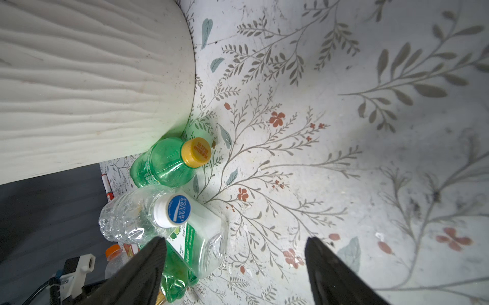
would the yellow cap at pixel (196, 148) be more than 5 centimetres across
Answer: No
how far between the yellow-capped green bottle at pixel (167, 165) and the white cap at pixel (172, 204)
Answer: Going straight from the yellow-capped green bottle at pixel (167, 165) to the white cap at pixel (172, 204) covers 5.7 centimetres.
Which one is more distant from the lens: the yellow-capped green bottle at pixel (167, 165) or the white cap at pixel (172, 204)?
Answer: Between the yellow-capped green bottle at pixel (167, 165) and the white cap at pixel (172, 204), the more distant from the lens is the yellow-capped green bottle.
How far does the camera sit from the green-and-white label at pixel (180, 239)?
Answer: The scene depth at the green-and-white label at pixel (180, 239) is 22.5 centimetres.
